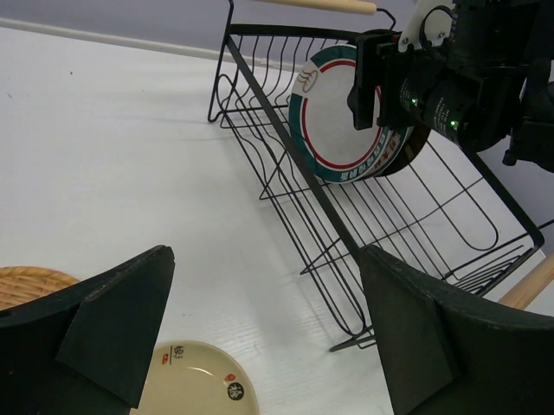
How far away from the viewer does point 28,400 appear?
0.220ft

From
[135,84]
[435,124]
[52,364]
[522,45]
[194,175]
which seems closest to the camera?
[52,364]

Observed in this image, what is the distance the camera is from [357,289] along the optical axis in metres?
0.48

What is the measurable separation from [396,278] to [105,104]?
1.643ft

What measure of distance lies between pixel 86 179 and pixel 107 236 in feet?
0.27

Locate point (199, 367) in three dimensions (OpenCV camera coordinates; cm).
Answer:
(-8.3, 16.0, 34.8)

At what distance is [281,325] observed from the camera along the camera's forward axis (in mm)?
413

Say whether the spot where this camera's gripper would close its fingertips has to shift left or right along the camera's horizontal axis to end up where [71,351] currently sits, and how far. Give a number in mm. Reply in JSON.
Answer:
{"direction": "left", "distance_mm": 42}

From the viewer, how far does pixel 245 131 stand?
0.56m

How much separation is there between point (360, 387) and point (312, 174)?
270 mm

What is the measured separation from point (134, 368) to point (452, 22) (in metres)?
0.30

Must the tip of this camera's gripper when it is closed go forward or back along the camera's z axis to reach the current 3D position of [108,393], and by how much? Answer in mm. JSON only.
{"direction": "back", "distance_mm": 56}

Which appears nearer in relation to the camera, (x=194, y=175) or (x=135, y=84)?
(x=194, y=175)

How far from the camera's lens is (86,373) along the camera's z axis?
3.26 inches

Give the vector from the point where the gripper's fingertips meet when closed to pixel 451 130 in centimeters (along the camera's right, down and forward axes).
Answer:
(14.9, -8.4, 13.1)

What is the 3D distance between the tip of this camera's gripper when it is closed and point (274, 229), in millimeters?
331

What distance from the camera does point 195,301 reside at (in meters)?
0.39

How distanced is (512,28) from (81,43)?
56.5 cm

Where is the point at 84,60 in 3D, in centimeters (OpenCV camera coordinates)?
(-29.4, -22.8, 50.4)

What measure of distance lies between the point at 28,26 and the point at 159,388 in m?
0.54

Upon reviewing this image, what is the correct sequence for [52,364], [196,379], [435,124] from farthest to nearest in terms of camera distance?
[196,379]
[435,124]
[52,364]

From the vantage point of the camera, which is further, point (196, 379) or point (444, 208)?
point (444, 208)

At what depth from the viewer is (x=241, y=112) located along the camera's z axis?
0.58 meters

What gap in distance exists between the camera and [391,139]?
46.4 centimetres

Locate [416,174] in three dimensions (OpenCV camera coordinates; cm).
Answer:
(26.6, -7.4, 65.3)

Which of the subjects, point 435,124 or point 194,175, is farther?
point 194,175

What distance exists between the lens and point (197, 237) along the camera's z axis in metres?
0.43
